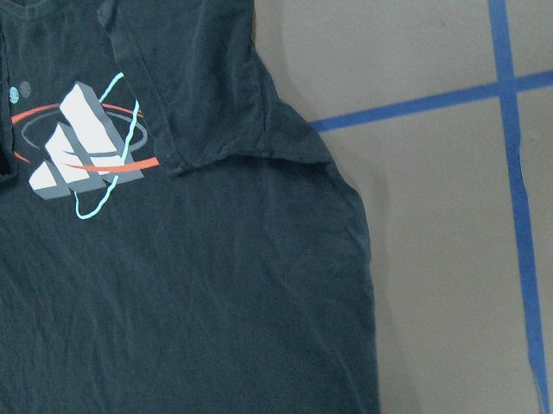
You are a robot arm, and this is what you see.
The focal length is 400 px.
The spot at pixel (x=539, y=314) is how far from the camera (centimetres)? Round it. 26 cm
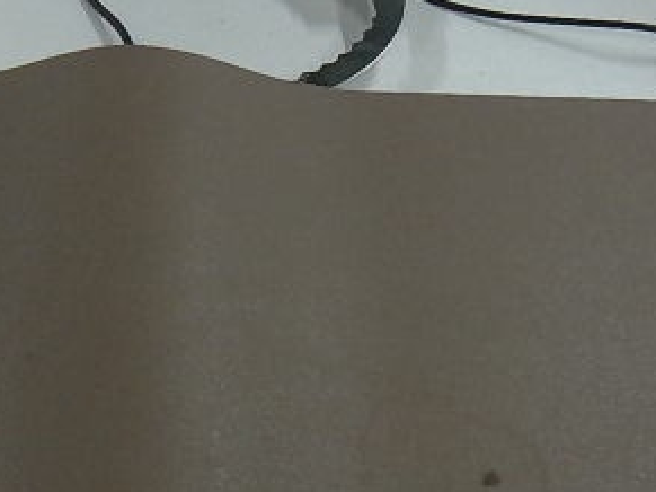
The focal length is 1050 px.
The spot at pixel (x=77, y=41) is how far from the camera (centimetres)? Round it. 45 cm
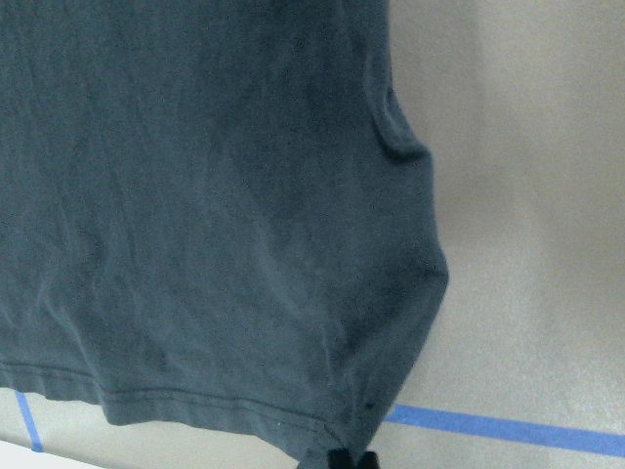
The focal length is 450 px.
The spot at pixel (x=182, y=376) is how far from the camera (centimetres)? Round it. 25 cm
